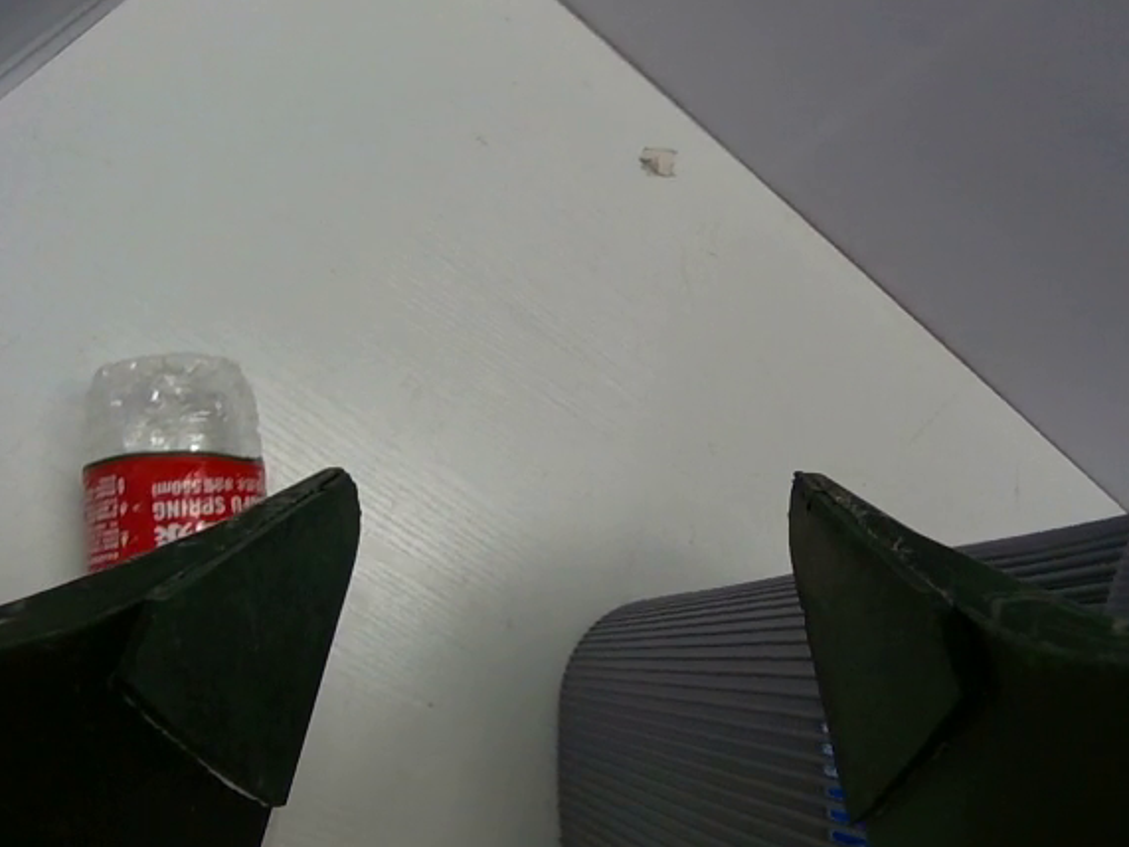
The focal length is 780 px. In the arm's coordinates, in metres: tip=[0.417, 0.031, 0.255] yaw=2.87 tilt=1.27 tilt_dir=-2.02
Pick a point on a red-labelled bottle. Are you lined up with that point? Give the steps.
Red-labelled bottle: pixel (174, 468)
Where the gripper would land, going straight down: (315, 593)
Offset right in the picture: about -0.066 m
Offset up in the picture: about 0.036 m
Picture right, in the arm's axes = (cos(yaw), sin(yaw)) = (cos(2.87), sin(2.87)) = (-0.963, 0.268)
Picture up, in the arm's axes = (-sin(yaw), cos(yaw)) = (-0.268, -0.963)
Move = offset right * picture right + offset up * picture up = -0.066 * (-0.963, 0.268) + 0.036 * (-0.268, -0.963) = (0.054, -0.052) m
Target = tip + move = (0.417, 0.031) + (0.054, -0.052) = (0.471, -0.021) m
Length of the move = sqrt(0.054^2 + (-0.052)^2) = 0.075 m
Lined up (within 0.02 m)? 0.075 >= 0.02, so no
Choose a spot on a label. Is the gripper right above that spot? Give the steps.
Label: pixel (149, 501)
Where the gripper would land, going straight down: (315, 593)
Offset right in the picture: about -0.072 m
Offset up in the picture: about 0.023 m
Picture right, in the arm's axes = (cos(yaw), sin(yaw)) = (cos(2.87), sin(2.87)) = (-0.963, 0.268)
Picture up, in the arm's axes = (-sin(yaw), cos(yaw)) = (-0.268, -0.963)
Move = offset right * picture right + offset up * picture up = -0.072 * (-0.963, 0.268) + 0.023 * (-0.268, -0.963) = (0.063, -0.041) m
Target = tip + move = (0.417, 0.031) + (0.063, -0.041) = (0.480, -0.010) m
Length of the move = sqrt(0.063^2 + (-0.041)^2) = 0.075 m
Lined up (within 0.02 m)? 0.075 >= 0.02, so no
